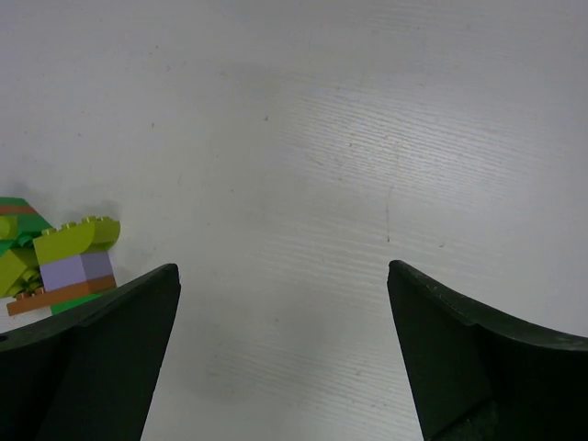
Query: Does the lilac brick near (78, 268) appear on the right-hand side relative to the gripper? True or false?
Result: false
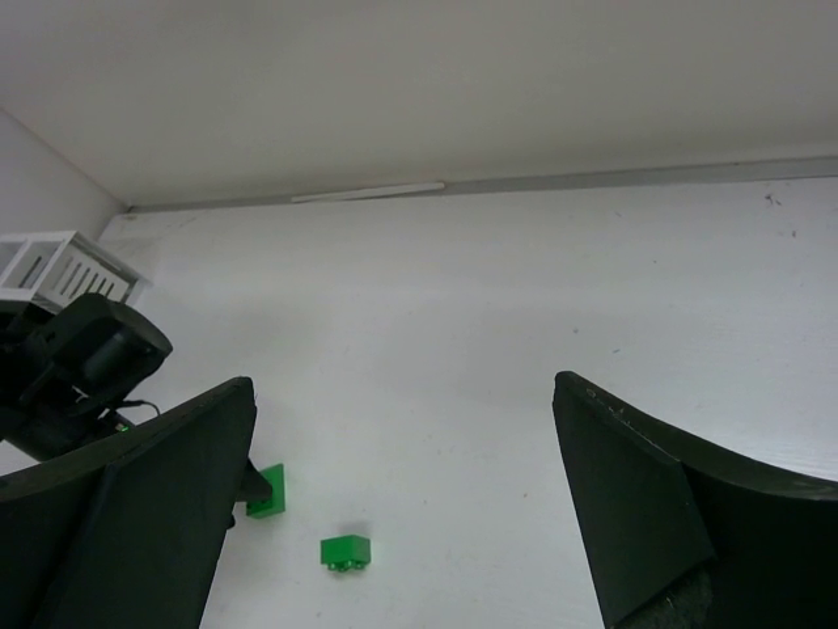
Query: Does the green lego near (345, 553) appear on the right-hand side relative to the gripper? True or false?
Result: false
